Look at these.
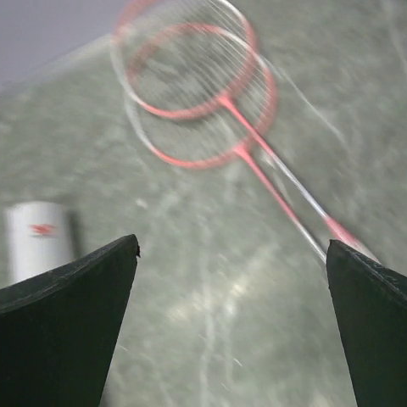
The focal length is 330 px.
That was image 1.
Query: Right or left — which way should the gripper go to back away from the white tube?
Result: right
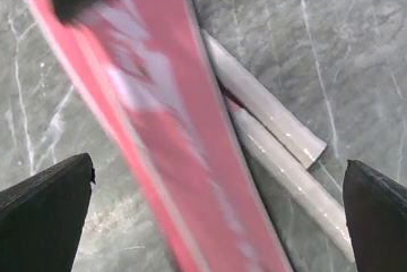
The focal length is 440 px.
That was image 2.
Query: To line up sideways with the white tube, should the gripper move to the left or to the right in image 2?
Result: right
